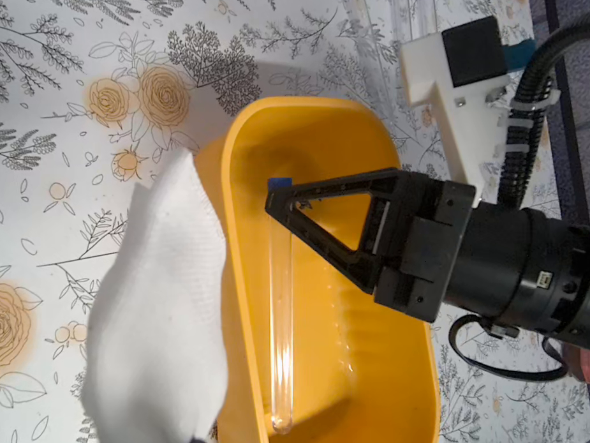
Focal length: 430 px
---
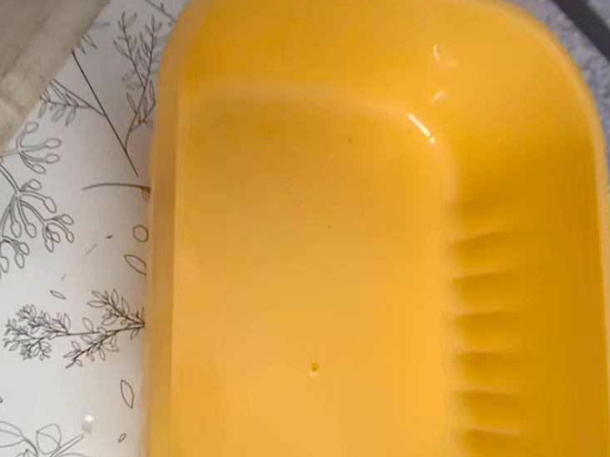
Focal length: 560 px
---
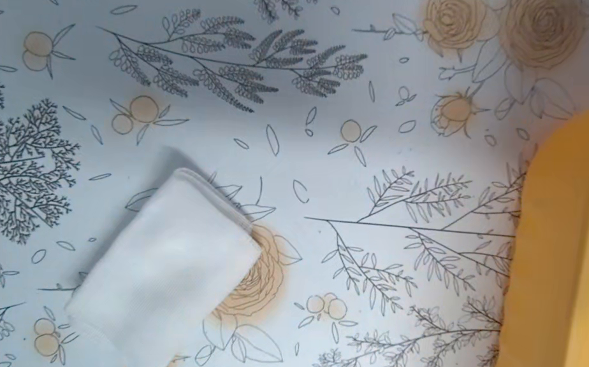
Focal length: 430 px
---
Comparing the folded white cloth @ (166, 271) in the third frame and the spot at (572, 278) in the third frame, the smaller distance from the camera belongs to the spot at (572, 278) in the third frame.
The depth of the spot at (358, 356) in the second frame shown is 251 mm.
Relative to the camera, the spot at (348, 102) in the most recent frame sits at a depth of 191 mm.
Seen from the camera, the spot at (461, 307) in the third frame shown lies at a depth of 202 mm.
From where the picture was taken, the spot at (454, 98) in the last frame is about 193 mm away.
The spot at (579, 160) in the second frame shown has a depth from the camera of 240 mm.
